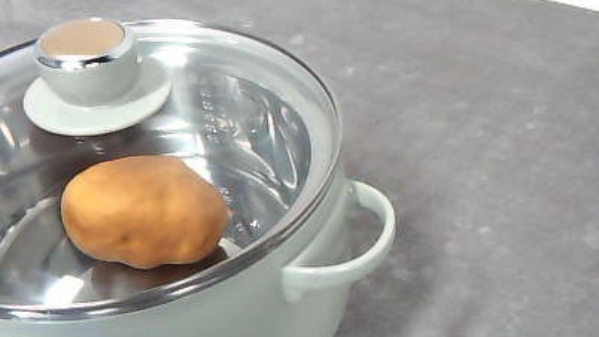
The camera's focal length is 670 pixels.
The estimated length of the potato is 0.092 metres.
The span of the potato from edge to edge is 0.064 metres.
